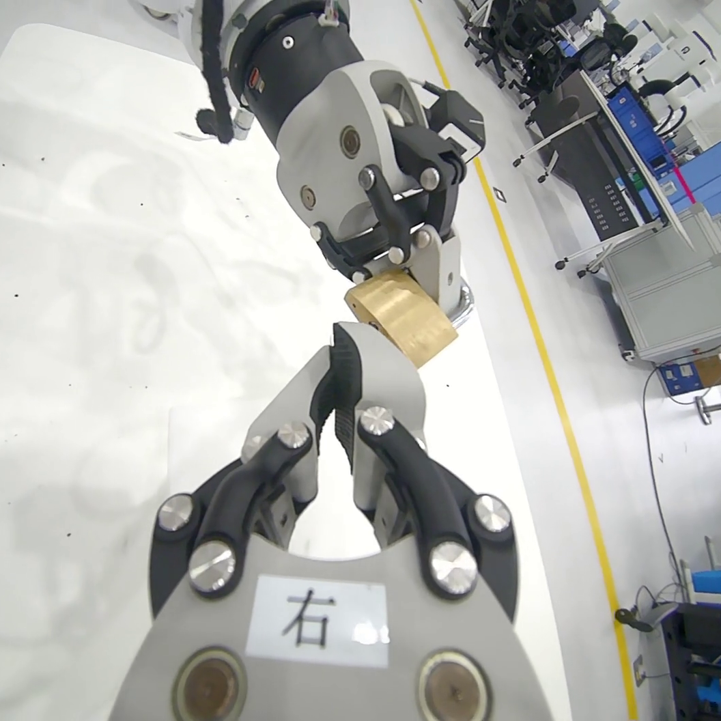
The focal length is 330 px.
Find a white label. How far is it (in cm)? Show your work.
Position in the image: (302, 619)
Opposite edges: (252, 616), (388, 627)
Apparent span = √((388 − 252)² + (627 − 616)²) = 136 px
True span ≈ 2.3 cm
Distance from the camera = focal length × true span ÷ apparent span = 330 × 2.3 ÷ 136 = 5.6 cm
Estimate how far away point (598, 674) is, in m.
1.266
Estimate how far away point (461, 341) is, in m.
0.449
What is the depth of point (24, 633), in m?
0.173
